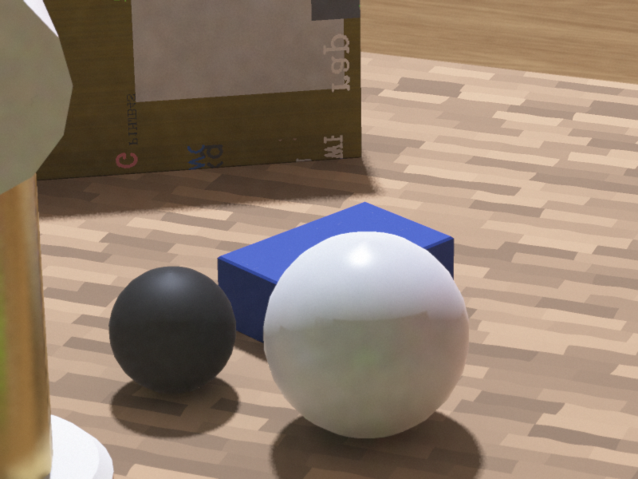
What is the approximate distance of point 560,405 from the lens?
903 mm

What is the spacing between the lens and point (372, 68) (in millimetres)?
1204

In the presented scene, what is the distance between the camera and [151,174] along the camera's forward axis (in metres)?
1.094

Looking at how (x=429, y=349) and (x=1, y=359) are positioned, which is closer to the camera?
(x=1, y=359)

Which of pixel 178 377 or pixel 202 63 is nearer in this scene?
pixel 178 377

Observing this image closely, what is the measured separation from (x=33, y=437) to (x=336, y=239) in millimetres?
137

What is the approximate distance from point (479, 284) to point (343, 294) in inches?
6.01

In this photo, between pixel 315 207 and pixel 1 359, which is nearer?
pixel 1 359

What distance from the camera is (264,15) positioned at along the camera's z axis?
107.6cm

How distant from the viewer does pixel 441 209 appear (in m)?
1.056

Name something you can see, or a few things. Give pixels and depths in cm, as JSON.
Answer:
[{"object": "ball", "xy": [366, 334], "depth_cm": 84.4}]

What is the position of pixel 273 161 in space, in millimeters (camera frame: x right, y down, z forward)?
(-18, -32, 1101)

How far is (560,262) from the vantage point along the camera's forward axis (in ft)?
3.310

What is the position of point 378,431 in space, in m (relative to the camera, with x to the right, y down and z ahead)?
(0.019, 0.061, 0.864)

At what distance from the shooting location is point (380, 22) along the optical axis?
357.8 centimetres

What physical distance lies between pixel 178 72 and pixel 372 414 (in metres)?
0.266

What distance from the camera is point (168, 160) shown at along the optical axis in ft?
3.589

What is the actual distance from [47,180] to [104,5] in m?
0.077
